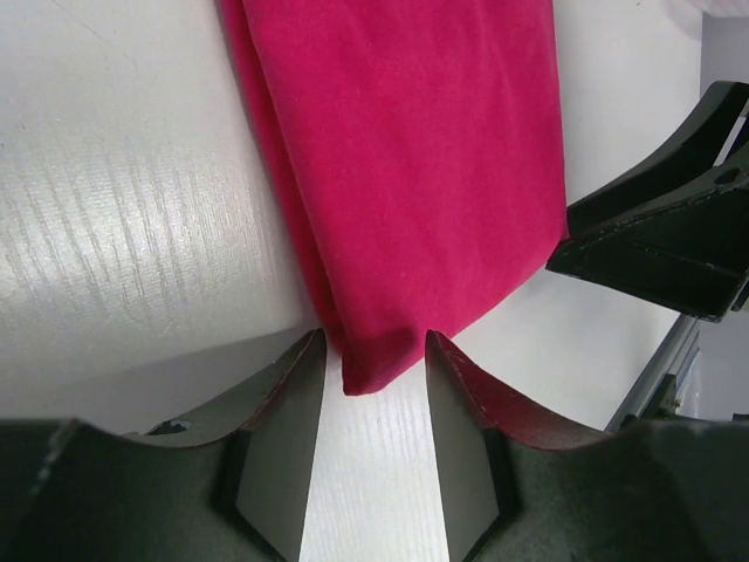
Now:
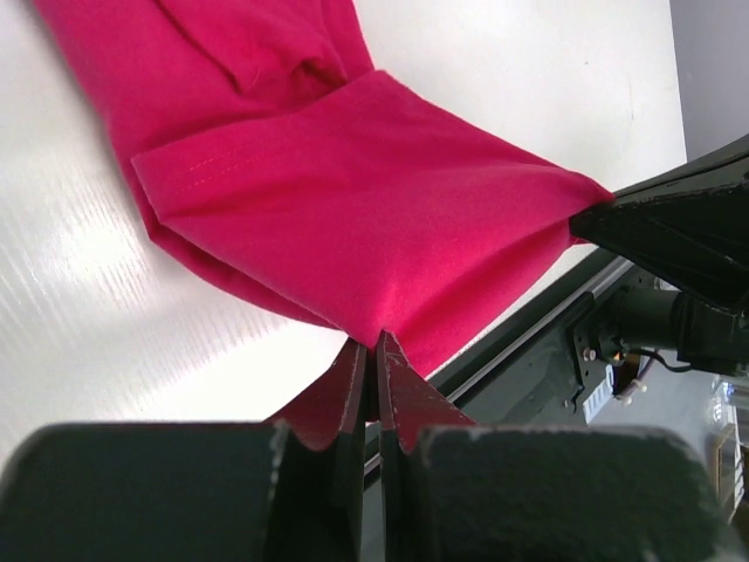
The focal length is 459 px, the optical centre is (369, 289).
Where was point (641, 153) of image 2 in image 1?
hidden
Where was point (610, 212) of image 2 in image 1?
moved
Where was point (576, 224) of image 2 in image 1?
moved
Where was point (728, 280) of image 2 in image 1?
moved
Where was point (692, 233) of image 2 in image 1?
moved
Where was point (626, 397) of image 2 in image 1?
hidden
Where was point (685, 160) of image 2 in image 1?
hidden
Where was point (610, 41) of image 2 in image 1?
hidden
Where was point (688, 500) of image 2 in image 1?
on the gripper
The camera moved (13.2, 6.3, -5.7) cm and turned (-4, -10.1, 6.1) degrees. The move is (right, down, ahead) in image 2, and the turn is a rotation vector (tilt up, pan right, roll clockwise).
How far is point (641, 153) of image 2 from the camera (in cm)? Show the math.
Match in image 1: hidden, so can't triangulate
Depth by eye ≈ 52.4 cm
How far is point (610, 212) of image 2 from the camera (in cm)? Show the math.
Match in image 1: it moved, so can't triangulate
Depth by eye ≈ 20.8 cm
